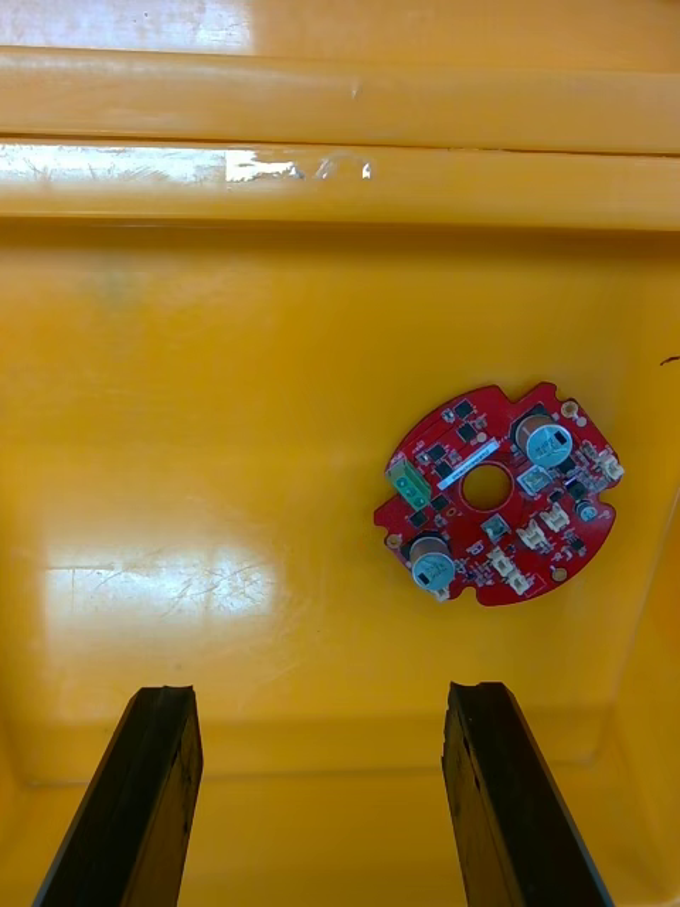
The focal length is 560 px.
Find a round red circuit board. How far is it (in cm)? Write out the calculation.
Location: (496, 496)
Endpoints: (408, 569), (591, 422)
Apparent size = √((591 - 408)² + (569 - 422)²) = 235 px
True size ≈ 8.8 cm
Depth = focal length × true size / apparent size = 560 × 8.8 / 235 = 21.0 cm
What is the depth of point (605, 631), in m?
0.259
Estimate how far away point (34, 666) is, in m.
0.248
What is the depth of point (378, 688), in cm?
26.4
